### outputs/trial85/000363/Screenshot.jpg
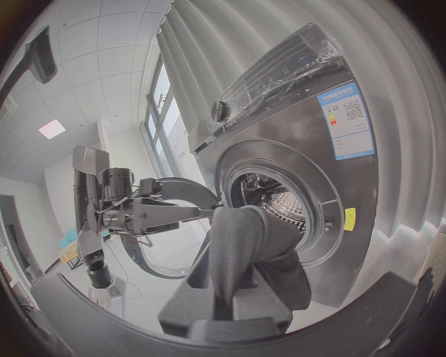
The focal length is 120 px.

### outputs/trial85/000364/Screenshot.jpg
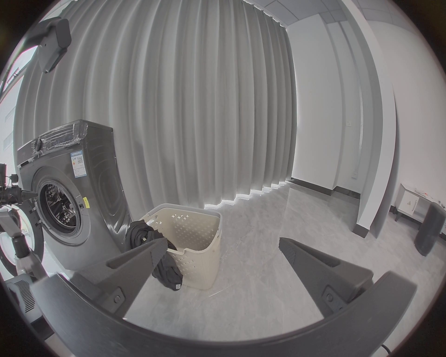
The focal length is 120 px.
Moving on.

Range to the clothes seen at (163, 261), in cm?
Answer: 35.2 cm.
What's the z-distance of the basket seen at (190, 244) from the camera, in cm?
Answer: 69.4 cm.
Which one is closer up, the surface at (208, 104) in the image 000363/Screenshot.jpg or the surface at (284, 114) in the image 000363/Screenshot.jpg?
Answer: The surface at (284, 114) in the image 000363/Screenshot.jpg.
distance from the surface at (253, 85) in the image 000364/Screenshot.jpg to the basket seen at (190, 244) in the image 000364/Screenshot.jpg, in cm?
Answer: 155.6 cm.
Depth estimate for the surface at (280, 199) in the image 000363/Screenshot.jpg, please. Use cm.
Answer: 62.6 cm.
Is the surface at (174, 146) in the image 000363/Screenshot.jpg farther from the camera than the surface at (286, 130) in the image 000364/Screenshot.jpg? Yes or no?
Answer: Yes.
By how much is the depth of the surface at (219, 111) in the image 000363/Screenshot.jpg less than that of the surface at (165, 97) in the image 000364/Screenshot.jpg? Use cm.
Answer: 46.6 cm.
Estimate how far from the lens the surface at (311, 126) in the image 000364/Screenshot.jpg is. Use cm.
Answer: 147.1 cm.
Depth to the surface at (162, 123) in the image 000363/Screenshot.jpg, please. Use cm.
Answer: 241.0 cm.
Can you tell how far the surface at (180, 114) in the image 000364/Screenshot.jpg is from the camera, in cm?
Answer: 86.9 cm.
